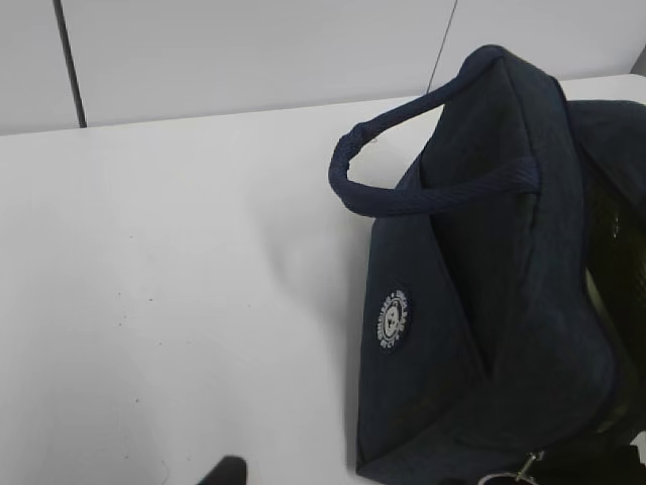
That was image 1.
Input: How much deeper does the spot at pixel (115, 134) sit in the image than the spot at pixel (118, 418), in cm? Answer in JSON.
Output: {"estimate_cm": 11.4}
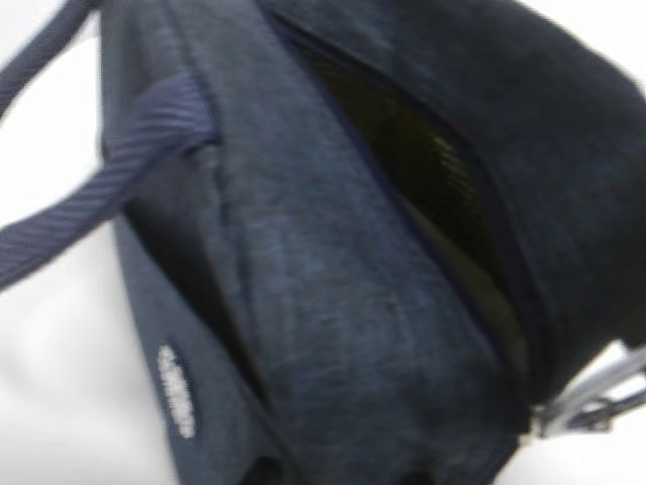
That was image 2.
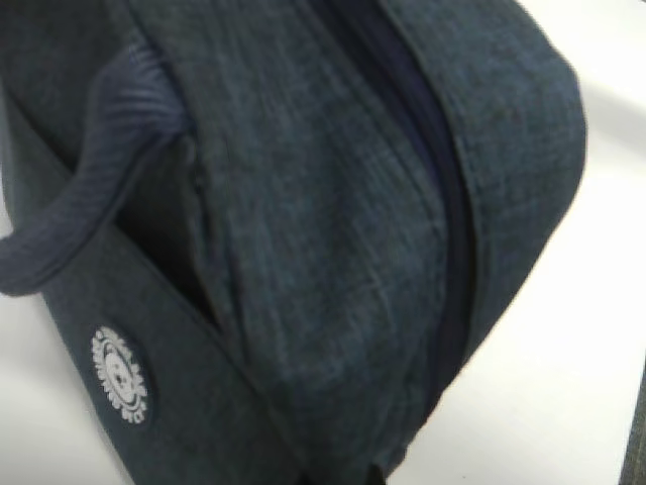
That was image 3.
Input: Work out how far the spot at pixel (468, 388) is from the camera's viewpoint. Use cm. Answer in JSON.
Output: {"estimate_cm": 25.9}
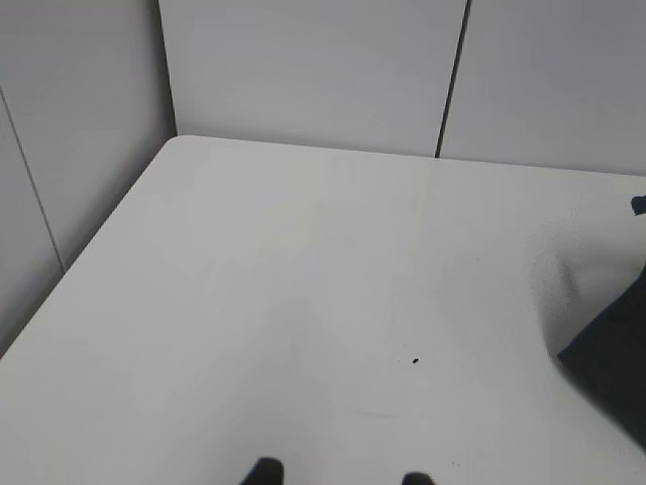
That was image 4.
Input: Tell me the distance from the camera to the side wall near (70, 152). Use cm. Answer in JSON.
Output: {"estimate_cm": 52.0}
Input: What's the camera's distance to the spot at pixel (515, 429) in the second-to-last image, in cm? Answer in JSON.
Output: {"estimate_cm": 25.4}
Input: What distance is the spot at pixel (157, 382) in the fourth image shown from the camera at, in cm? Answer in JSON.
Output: {"estimate_cm": 40.1}
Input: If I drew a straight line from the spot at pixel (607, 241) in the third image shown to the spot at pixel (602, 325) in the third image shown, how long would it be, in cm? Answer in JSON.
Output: {"estimate_cm": 5.7}
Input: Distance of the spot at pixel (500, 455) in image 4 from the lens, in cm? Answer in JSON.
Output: {"estimate_cm": 36.8}
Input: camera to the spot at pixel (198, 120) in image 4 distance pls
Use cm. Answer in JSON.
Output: {"estimate_cm": 70.9}
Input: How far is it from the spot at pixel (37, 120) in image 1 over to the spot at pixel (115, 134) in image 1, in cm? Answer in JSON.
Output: {"estimate_cm": 5.5}
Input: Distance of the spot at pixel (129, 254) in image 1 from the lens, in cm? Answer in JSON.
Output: {"estimate_cm": 34.8}
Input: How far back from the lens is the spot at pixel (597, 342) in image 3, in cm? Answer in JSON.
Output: {"estimate_cm": 28.3}
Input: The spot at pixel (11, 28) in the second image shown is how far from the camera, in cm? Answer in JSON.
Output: {"estimate_cm": 31.5}
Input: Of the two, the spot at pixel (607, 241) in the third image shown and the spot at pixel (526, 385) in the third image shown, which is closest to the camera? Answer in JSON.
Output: {"estimate": "spot at pixel (526, 385) in the third image shown"}
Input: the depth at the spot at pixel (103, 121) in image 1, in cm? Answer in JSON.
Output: {"estimate_cm": 40.4}
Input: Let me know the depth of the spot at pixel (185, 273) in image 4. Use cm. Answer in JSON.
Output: {"estimate_cm": 48.7}
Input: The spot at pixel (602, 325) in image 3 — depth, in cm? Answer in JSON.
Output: {"estimate_cm": 28.8}
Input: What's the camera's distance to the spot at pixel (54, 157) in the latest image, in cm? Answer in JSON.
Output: {"estimate_cm": 49.7}
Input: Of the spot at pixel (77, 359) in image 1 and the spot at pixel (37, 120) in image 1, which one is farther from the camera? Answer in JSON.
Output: {"estimate": "spot at pixel (37, 120) in image 1"}
